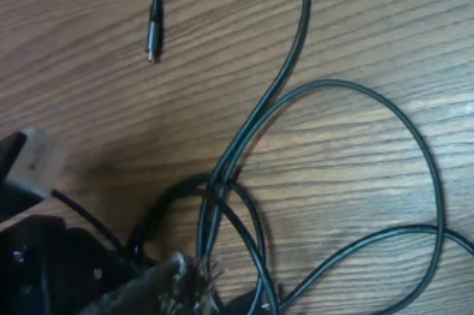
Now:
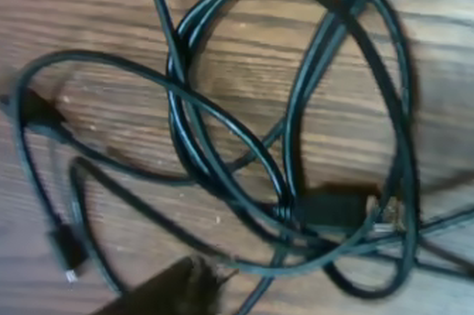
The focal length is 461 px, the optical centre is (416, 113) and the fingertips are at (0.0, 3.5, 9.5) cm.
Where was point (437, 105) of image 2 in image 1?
[285, 233]
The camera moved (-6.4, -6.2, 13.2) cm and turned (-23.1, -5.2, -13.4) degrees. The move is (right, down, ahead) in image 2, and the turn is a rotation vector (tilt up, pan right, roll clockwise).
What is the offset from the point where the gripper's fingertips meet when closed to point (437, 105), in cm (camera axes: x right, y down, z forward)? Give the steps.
Same point in image 1: (285, 233)
Lens distortion: small
Without the rotation = (285, 233) rotated by (23.1, 5.2, 13.4) degrees = (329, 17)
Shift in x = 329 - 437 = -108 px
Pixels from centre = 329 - 416 = -87 px
Depth = (focal length * move right - pixels from centre * move ahead) / shift = (461 * (-6.4) - (-87) * 13.2) / (-108) = (-2950.4 - (-1148.4)) / (-108) = -1802 / (-108) = 16.7 cm
Right of the camera = (x - centre x) * depth / focal length = (437 - 416) * 16.7 / 461 = 0.8 cm
Down from the camera = (y - centre y) * depth / focal length = (105 - 113) * 16.7 / 461 = -0.3 cm
Offset = (right, down, depth) - fingertips = (0.8, -0.3, 16.7) - (0.0, 3.5, 9.5) = (0.8, -3.8, 7.2) cm
Between the fingers? no
